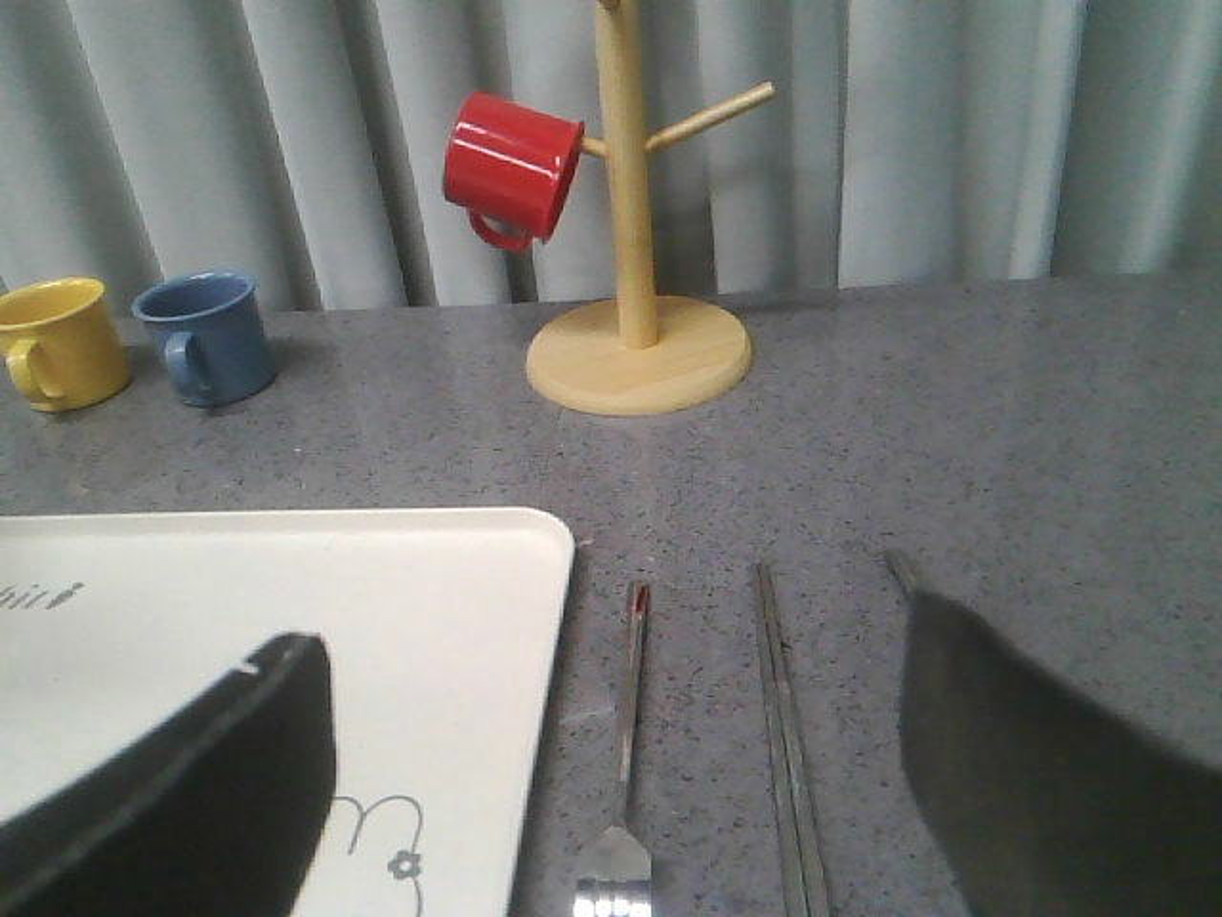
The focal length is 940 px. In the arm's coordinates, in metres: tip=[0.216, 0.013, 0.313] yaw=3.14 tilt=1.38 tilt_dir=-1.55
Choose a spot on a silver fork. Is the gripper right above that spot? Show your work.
Silver fork: pixel (613, 864)
Going straight down, the gripper lands: below the image
Gap right in the image ≈ -0.027 m
Gap up in the image ≈ 0.116 m
Image right, in the arm's axes = (cos(yaw), sin(yaw)) = (cos(3.14), sin(3.14)) = (-1.000, 0.002)
Image up, in the arm's axes = (-sin(yaw), cos(yaw)) = (-0.002, -1.000)
Move = gap right · image right + gap up · image up = -0.027 · (-1.000, 0.002) + 0.116 · (-0.002, -1.000) = (0.027, -0.116) m
Target = tip + move = (0.216, 0.013) + (0.027, -0.116) = (0.243, -0.103) m
Length of the move = √(0.027² + (-0.116)²) = 0.119 m
Lined up (within 0.02 m)? 0.119 ≥ 0.02, so no
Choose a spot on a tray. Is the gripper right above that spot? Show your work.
Tray: pixel (434, 606)
Going straight down, the gripper lands: below the image
Gap right in the image ≈ -0.108 m
Gap up in the image ≈ 0.246 m
Image right, in the arm's axes = (cos(yaw), sin(yaw)) = (cos(3.14), sin(3.14)) = (-1.000, 0.002)
Image up, in the arm's axes = (-sin(yaw), cos(yaw)) = (-0.002, -1.000)
Move = gap right · image right + gap up · image up = -0.108 · (-1.000, 0.002) + 0.246 · (-0.002, -1.000) = (0.108, -0.246) m
Target = tip + move = (0.216, 0.013) + (0.108, -0.246) = (0.324, -0.233) m
Length of the move = √(0.108² + (-0.246)²) = 0.269 m
Lined up (within 0.02 m)? 0.269 ≥ 0.02, so no
